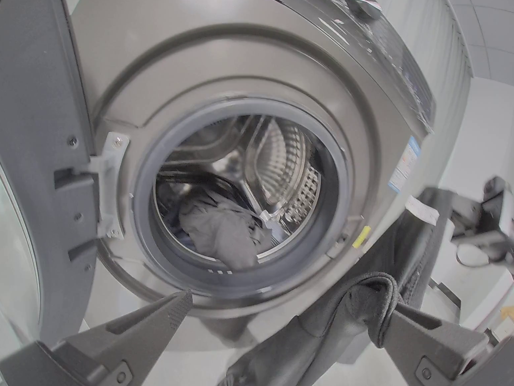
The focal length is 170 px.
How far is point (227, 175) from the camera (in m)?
0.479
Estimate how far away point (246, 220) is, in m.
0.406
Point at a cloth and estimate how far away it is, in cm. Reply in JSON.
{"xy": [224, 231], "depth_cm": 34.9}
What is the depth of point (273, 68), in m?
0.156
